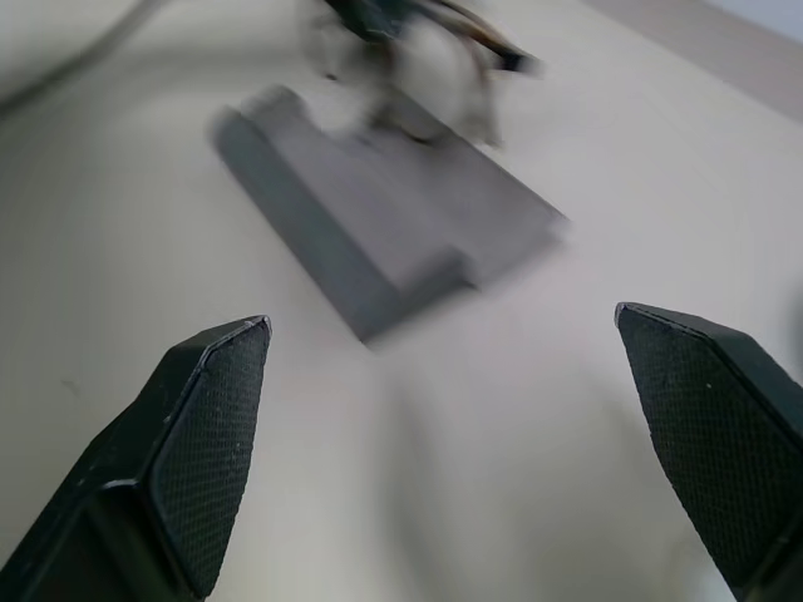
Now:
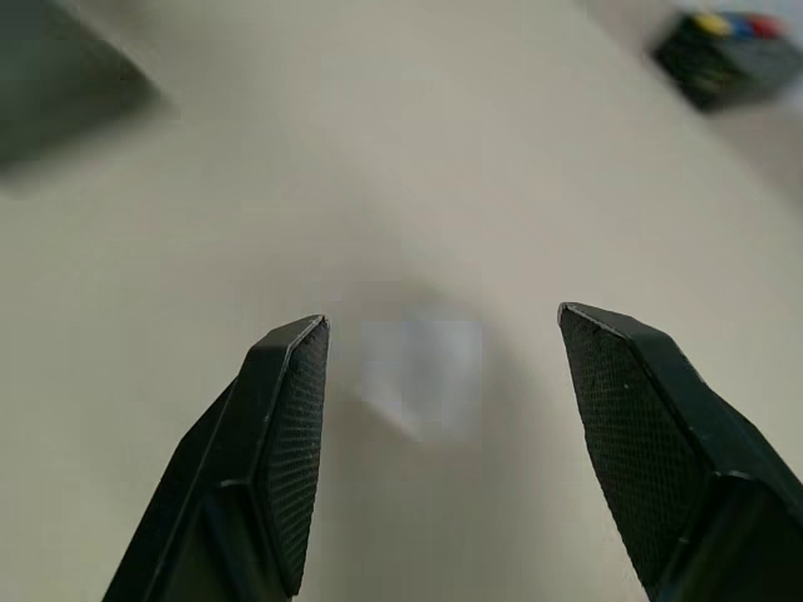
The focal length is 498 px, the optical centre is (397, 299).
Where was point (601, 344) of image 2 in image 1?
on the gripper
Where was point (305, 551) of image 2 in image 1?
on the gripper
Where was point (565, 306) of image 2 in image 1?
on the gripper
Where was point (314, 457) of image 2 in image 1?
on the gripper
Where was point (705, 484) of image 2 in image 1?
on the gripper
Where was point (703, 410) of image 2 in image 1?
on the gripper
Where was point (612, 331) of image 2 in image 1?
on the gripper
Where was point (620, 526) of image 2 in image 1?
on the gripper
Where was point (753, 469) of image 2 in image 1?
on the gripper
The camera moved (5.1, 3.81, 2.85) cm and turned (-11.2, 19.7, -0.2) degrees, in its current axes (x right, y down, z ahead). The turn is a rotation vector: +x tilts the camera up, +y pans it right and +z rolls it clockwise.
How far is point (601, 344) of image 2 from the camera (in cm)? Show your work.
Match in image 1: it moves with the camera, so can't triangulate
Depth by eye ≈ 8.2 cm
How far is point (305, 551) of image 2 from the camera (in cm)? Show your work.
Match in image 1: it moves with the camera, so can't triangulate
Depth by eye ≈ 7.5 cm
